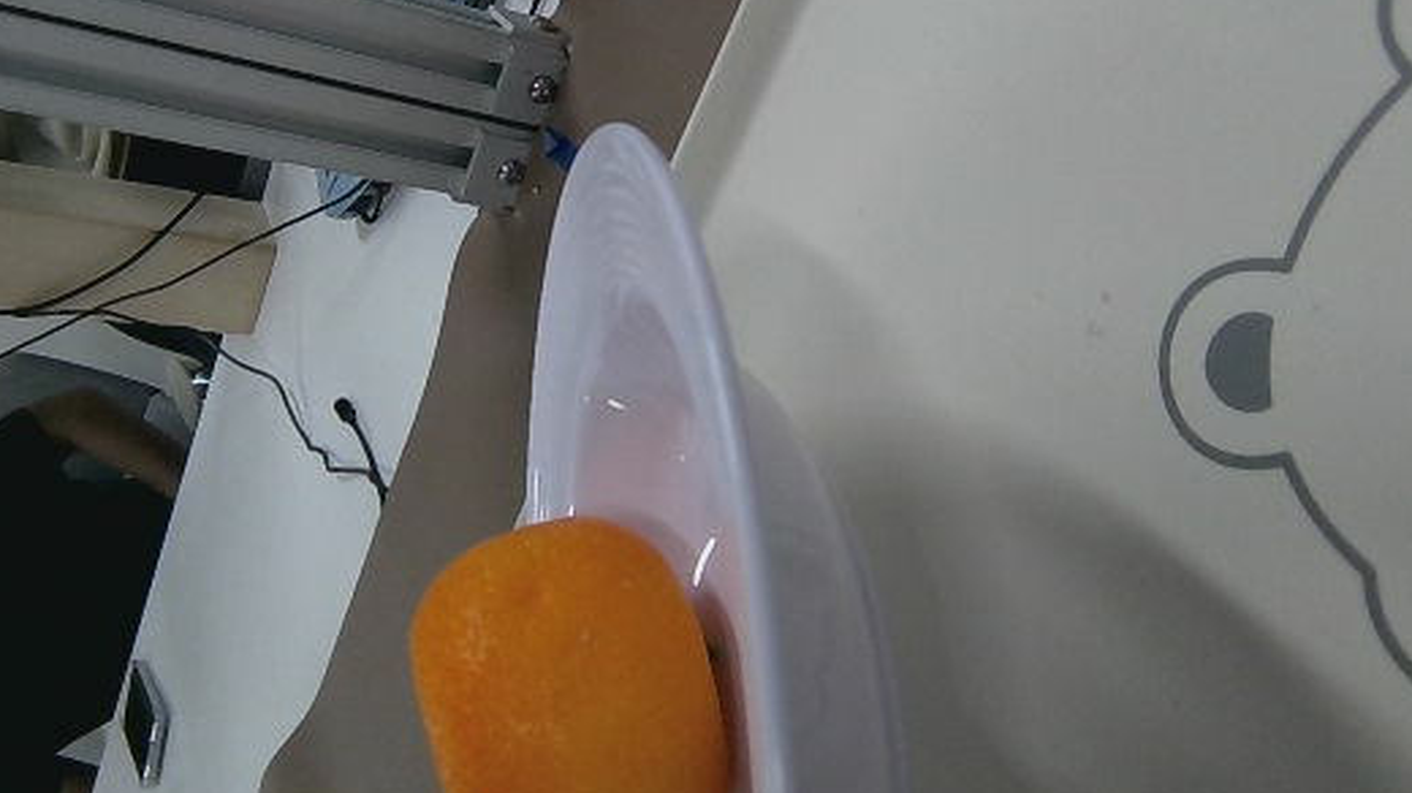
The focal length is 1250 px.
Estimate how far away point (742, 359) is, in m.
0.336
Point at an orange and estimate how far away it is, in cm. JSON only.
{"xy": [558, 644], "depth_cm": 19.4}
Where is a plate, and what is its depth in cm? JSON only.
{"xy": [658, 441], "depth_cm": 25.2}
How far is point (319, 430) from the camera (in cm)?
83.1
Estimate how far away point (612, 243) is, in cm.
25.4
